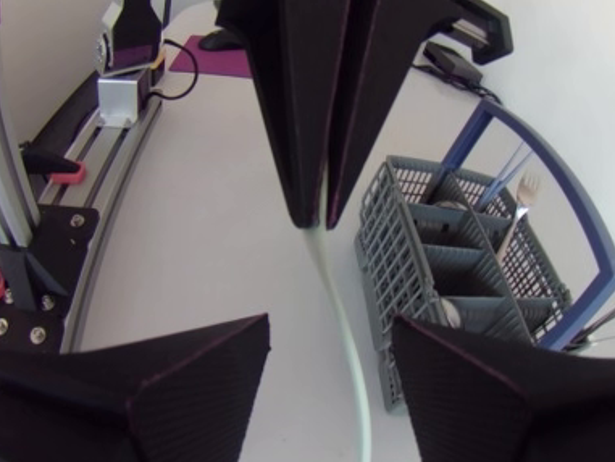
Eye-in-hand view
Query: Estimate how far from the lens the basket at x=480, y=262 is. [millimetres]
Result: approx. 290 mm
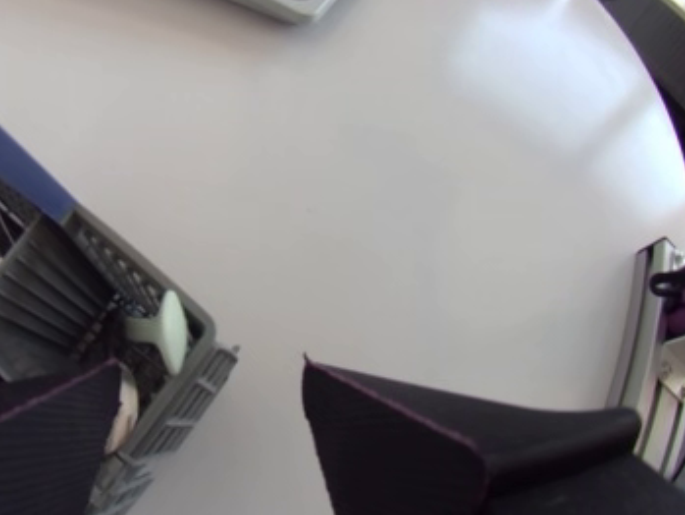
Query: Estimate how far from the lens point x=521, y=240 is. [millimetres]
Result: approx. 312 mm
